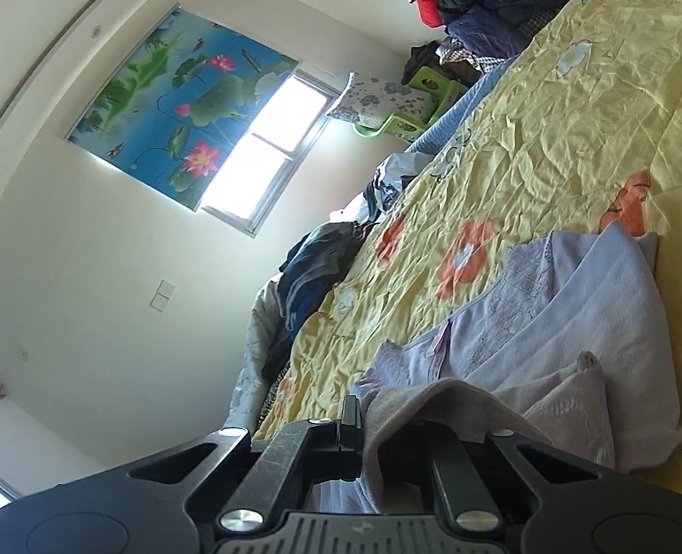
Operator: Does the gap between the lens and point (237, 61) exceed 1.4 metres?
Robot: yes
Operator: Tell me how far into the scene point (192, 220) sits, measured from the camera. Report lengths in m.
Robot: approximately 2.298 metres
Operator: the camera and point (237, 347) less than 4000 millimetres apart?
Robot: yes
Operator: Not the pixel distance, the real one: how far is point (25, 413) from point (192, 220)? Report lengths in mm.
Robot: approximately 1767 millimetres
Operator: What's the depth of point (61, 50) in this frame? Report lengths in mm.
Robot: approximately 1861 millimetres
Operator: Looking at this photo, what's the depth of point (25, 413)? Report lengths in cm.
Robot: approximately 196.8 centimetres
